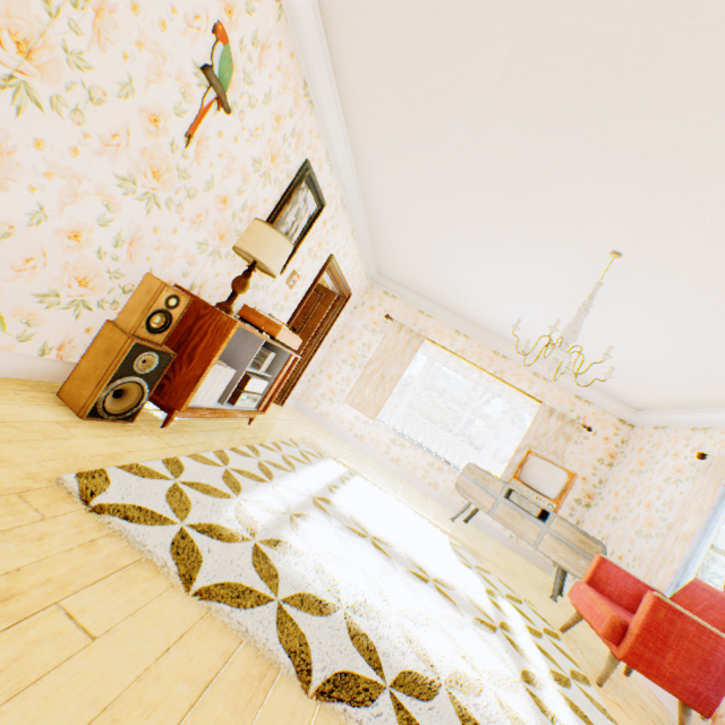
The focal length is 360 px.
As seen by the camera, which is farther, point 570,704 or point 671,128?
point 570,704

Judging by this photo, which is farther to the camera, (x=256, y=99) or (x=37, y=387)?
(x=256, y=99)

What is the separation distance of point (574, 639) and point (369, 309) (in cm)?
570

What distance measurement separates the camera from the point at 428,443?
75.6m

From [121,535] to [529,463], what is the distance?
5333 millimetres

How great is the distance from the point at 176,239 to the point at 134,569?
2.22 metres

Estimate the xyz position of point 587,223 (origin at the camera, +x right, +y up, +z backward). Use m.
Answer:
(1.89, 1.17, -3.04)

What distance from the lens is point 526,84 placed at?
7.47 feet

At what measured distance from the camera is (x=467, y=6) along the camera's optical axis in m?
2.06

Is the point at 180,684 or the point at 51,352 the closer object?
the point at 180,684

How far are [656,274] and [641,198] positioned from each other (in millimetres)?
908

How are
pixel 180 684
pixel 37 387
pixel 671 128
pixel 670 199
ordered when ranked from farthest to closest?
pixel 670 199, pixel 37 387, pixel 671 128, pixel 180 684

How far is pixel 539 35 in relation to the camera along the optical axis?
2.00 meters

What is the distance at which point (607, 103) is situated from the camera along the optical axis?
212cm

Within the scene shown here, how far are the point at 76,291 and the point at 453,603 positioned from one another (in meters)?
3.35

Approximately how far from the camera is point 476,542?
5.30 meters

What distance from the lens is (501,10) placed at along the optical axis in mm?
1991

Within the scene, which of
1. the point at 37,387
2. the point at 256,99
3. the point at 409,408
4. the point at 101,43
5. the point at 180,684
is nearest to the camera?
the point at 180,684

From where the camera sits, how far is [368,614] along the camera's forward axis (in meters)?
1.92

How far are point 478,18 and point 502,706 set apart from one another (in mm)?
3733

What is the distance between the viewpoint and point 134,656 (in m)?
1.09

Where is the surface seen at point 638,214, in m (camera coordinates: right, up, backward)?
(2.05, 1.10, -2.69)

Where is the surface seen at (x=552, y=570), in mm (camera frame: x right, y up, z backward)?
(3237, -3546, -6184)
